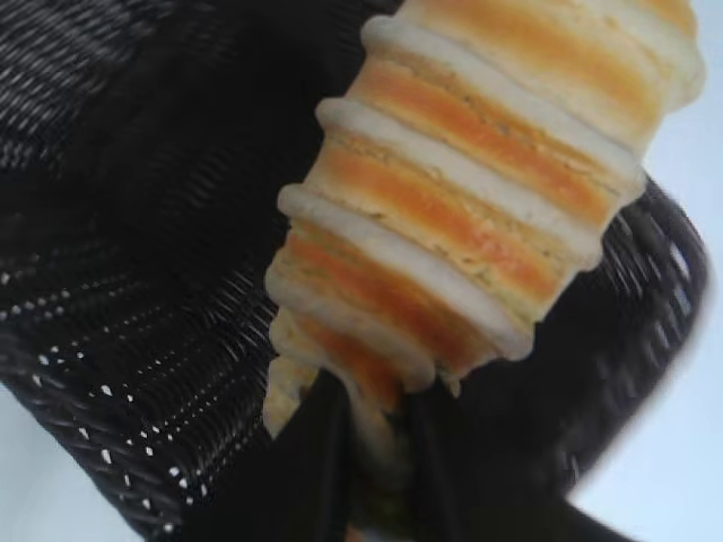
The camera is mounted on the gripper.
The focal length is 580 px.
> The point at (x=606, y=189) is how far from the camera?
about 0.102 metres
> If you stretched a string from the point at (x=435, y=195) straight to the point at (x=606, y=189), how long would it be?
about 0.030 metres
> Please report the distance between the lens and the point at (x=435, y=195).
about 0.099 metres
